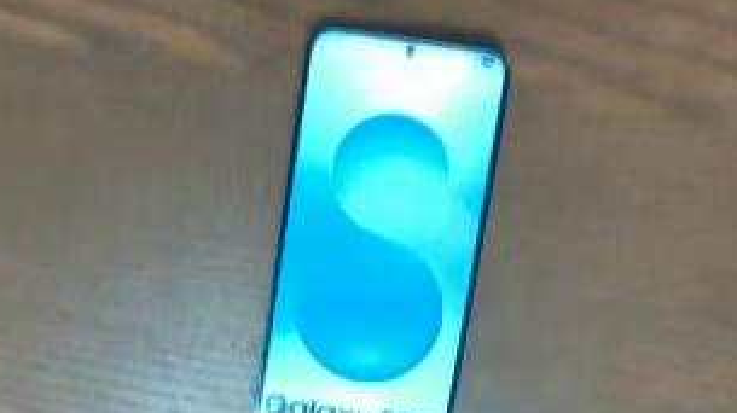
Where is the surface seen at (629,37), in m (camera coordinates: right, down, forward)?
(0.096, -0.063, 0.305)

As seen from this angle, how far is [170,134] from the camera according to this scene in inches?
11.66

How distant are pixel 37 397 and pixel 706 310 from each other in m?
0.265

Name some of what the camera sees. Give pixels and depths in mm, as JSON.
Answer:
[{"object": "phone", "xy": [382, 245], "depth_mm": 296}]

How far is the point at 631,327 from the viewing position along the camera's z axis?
0.314 meters

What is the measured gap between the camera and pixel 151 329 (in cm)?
30.2

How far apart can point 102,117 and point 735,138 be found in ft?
0.789

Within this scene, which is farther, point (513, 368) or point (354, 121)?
point (513, 368)

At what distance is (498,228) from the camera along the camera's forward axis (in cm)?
30.8

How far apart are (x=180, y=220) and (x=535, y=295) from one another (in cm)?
14.1

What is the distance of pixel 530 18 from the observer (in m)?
0.302

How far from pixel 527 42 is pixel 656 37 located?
4.8 cm

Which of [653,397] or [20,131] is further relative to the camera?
[653,397]

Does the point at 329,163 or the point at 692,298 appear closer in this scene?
the point at 329,163

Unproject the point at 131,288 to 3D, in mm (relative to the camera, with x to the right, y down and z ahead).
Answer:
(-93, 32, 300)

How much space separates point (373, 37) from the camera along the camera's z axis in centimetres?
29.1

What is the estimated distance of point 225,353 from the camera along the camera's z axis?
30.4 centimetres

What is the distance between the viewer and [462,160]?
0.295 meters
